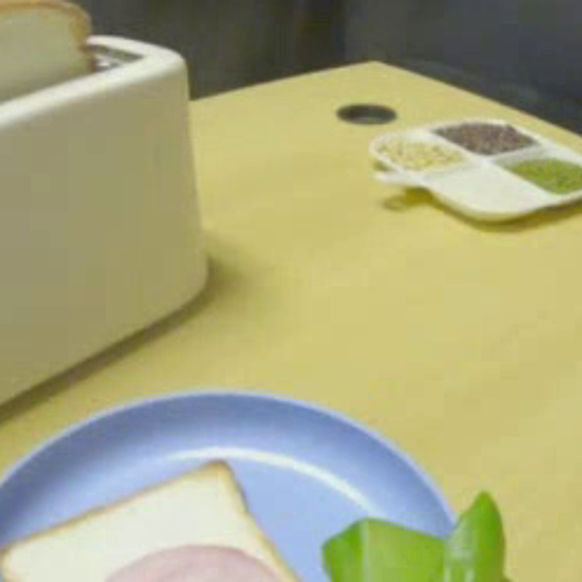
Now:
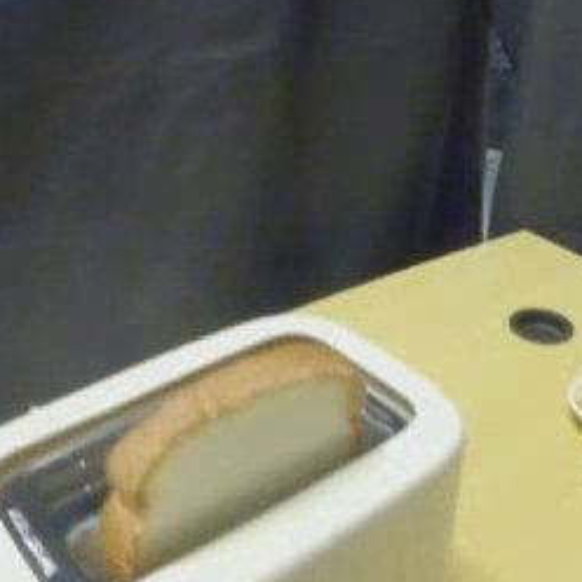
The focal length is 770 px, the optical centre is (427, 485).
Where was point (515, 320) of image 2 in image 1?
[342, 111]
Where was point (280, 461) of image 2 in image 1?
[24, 64]
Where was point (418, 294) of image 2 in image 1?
[256, 99]
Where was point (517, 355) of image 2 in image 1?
[337, 131]
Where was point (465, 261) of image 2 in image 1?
[308, 79]
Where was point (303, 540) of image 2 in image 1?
[29, 108]
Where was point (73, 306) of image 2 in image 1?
out of view
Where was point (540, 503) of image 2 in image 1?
[328, 223]
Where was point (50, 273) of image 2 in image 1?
out of view
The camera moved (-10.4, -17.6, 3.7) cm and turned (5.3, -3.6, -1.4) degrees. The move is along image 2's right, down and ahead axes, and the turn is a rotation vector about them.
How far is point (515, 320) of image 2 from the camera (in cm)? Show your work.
Same point in image 1: (342, 111)
Lens distortion: too large to triangulate
Estimated depth ≈ 64.6 cm
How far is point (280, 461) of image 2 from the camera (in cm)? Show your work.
Same point in image 1: (24, 64)
Lens distortion: too large to triangulate
Estimated depth ≈ 23.5 cm
